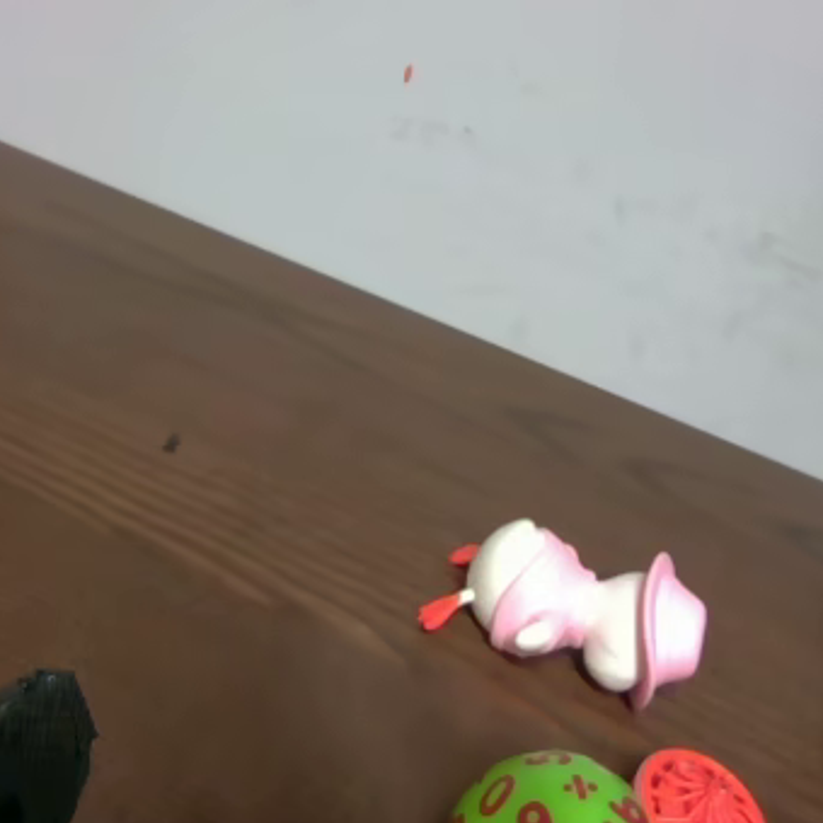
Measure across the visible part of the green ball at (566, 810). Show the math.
Physical size: about 5.5 cm
Endpoints: (453, 810), (642, 810)
Size in the image = 642 - 453 = 189 px
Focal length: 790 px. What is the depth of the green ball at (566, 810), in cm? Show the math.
Depth = focal length * physical size / size in the image = 790 * 5.5 / 189 = 23.0 cm
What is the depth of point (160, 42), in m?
0.590
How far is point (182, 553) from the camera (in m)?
0.341
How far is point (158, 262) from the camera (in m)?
0.565
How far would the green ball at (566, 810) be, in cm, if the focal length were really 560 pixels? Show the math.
Depth = focal length * physical size / size in the image = 560 * 5.5 / 189 = 16.3 cm
